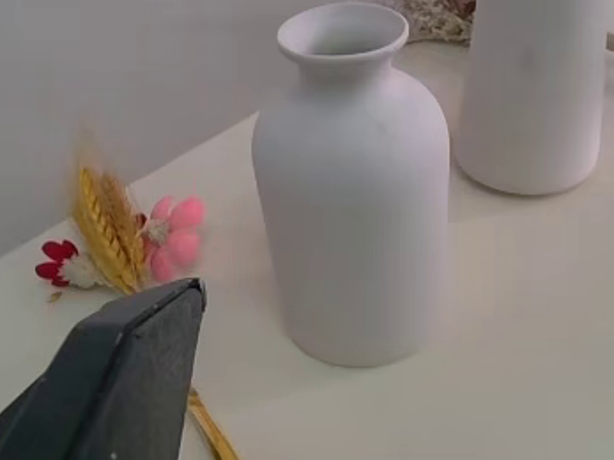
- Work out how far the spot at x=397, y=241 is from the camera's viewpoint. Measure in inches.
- The depth is 10.1 in.
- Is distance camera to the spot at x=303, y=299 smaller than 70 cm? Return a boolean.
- True
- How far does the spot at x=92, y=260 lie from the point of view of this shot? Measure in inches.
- Around 13.6 in.
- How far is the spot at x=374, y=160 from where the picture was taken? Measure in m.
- Looks like 0.236 m.
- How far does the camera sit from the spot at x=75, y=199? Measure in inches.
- It's about 14.1 in away.
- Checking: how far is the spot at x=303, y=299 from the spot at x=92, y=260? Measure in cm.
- Around 12.4 cm, point to point.
